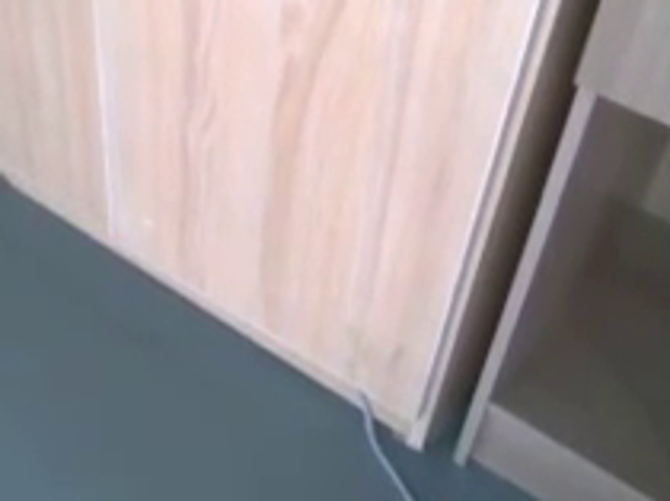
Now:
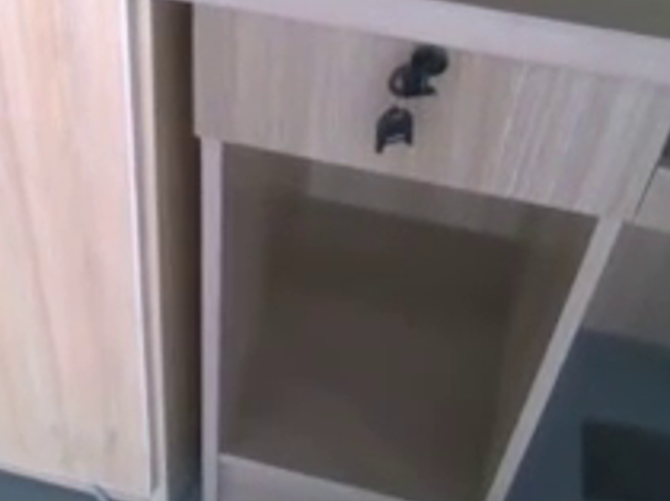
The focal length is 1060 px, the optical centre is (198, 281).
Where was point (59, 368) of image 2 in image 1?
[375, 273]
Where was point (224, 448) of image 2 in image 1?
[495, 398]
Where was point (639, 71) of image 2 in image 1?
out of view
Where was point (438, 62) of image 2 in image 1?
out of view
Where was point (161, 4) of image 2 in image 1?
out of view
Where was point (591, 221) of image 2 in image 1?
out of view
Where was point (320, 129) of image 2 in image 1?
out of view
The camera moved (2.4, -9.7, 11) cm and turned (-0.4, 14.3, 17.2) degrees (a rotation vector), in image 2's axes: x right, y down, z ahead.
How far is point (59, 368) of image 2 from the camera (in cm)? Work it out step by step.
Match in image 1: (375, 273)
Lens distortion: small
Without the rotation = (375, 273) rotated by (0.4, -14.3, -17.2) degrees = (101, 254)
Shift in y = 254 − 368 = -114 px
Pixels from centre = 254 − 281 = -27 px
Depth = (focal length × move down − pixels from centre × move ahead) ÷ shift = (1060 × (-9.7) − (-27) × 11) ÷ (-114) = (-10282 − (-297)) ÷ (-114) = -9985 ÷ (-114) = 87.6 cm
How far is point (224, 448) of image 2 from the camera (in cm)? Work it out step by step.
Match in image 1: (495, 398)
Lens distortion: small
Without the rotation = (495, 398) rotated by (0.4, -14.3, -17.2) degrees = (246, 335)
Shift in y = 335 − 448 = -113 px
Pixels from centre = 335 − 281 = 54 px
Depth = (focal length × move down − pixels from centre × move ahead) ÷ shift = (1060 × (-9.7) − 54 × 11) ÷ (-113) = (-10282 − 594) ÷ (-113) = -10876 ÷ (-113) = 96.2 cm
